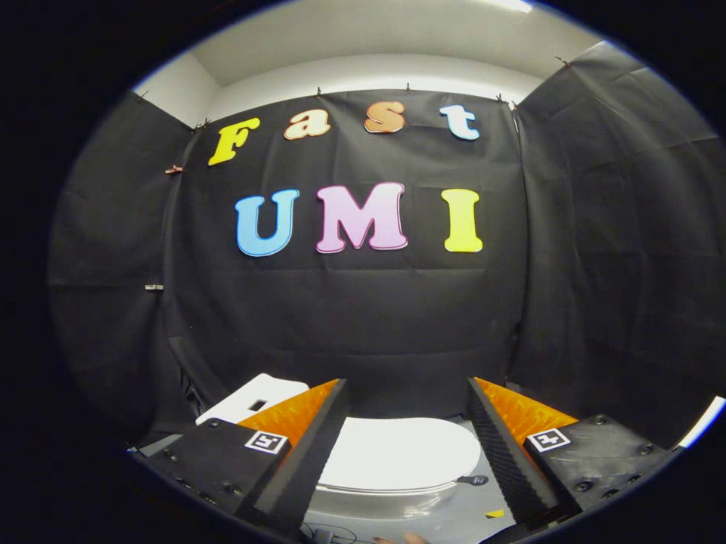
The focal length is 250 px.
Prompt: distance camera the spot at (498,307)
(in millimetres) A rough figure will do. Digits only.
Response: 906

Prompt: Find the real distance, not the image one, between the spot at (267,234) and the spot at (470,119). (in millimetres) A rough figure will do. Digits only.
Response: 1203

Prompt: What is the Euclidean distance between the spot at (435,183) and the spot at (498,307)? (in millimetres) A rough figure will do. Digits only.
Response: 657

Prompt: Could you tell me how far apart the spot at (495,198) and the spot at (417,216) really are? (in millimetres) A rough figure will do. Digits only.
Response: 372

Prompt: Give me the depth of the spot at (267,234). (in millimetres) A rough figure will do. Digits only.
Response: 989

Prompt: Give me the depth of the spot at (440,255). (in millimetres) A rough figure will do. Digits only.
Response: 917

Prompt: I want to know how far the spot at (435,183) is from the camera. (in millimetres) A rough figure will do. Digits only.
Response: 947

